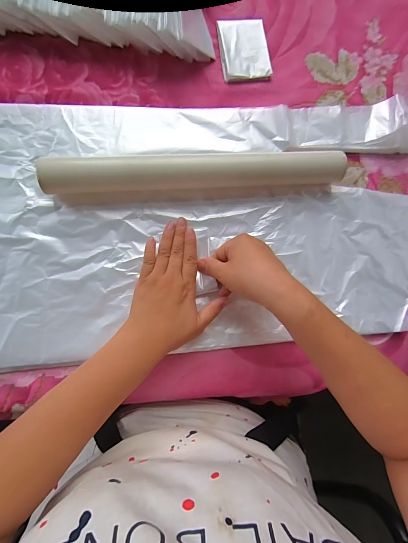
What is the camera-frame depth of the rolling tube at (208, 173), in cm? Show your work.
Opposite edges: (37, 175), (346, 167)
Actual size across the line of sight ≈ 36.8 cm
Apparent size = √((346 − 37)² + (175 − 167)²) = 309 px
Focal length ≈ 280 px
Distance = focal length × actual size ÷ apparent size = 280 × 36.8 ÷ 309 = 33.3 cm
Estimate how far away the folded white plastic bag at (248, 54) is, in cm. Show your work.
Opposite edges: (244, 19), (244, 81)
Actual size across the line of sight ≈ 8.4 cm
Apparent size = 81 − 19 = 62 px
Distance = focal length × actual size ÷ apparent size = 280 × 8.4 ÷ 62 = 37.9 cm
